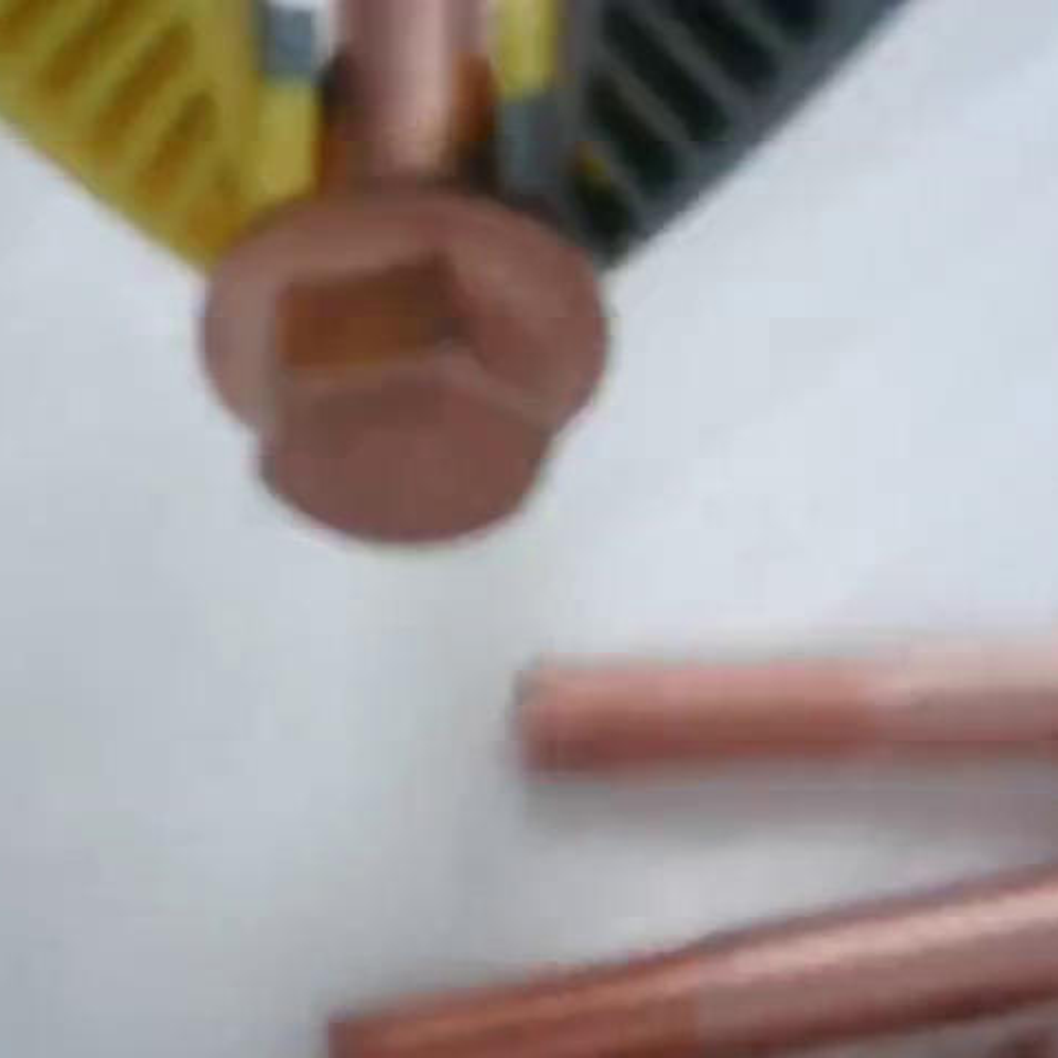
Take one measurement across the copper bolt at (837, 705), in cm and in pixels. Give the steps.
Real span ≈ 1.7 cm
Endpoints: (836, 661), (840, 758)
Span in pixels = √((840 − 836)² + (758 − 661)²) = 97 px
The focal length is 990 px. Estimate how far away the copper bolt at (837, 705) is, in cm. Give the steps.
Distance from the camera = focal length × real span ÷ span in pixels = 990 × 1.7 ÷ 97 = 17.4 cm
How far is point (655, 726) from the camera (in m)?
0.183
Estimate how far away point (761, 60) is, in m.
0.071
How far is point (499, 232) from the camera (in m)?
0.070
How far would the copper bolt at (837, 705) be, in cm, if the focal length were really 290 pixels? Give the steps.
Distance from the camera = focal length × real span ÷ span in pixels = 290 × 1.7 ÷ 97 = 5.1 cm
